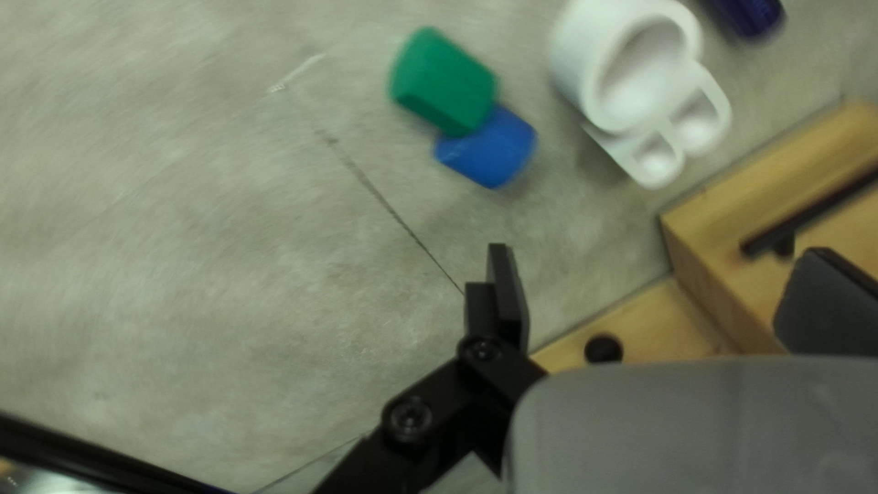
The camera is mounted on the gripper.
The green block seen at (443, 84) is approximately 36 mm in width.
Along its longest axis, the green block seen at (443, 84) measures 52 mm.
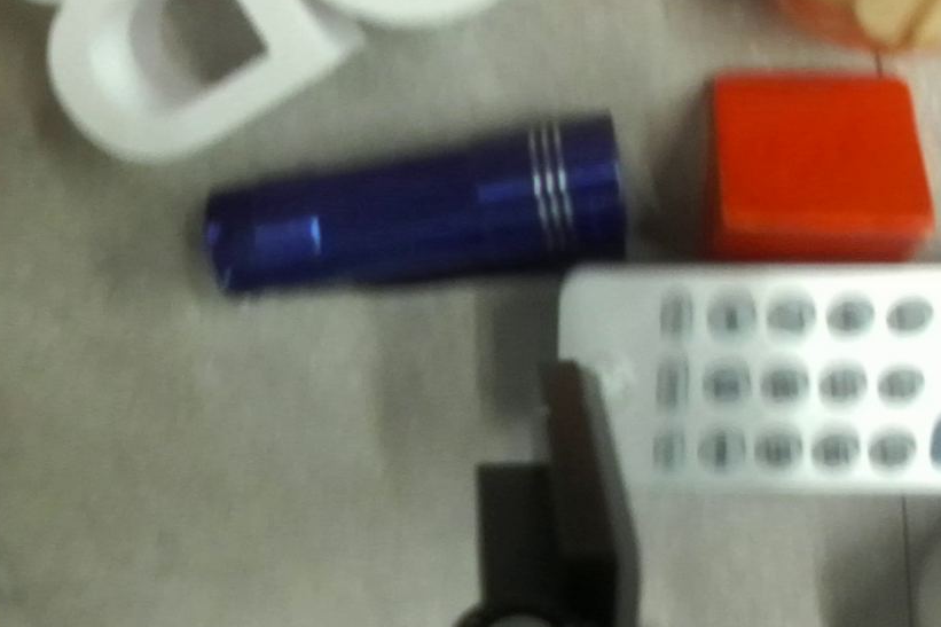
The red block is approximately 40 mm in width.
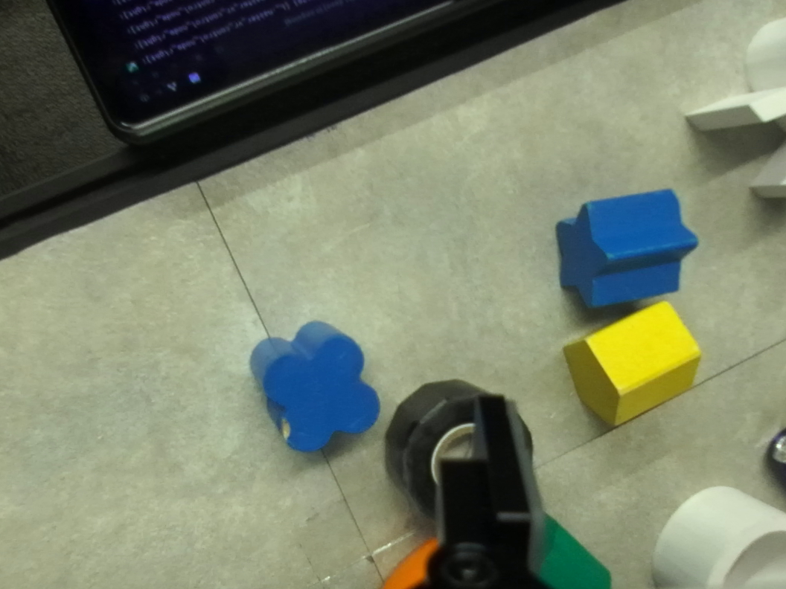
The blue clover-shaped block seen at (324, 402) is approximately 36 mm in width.
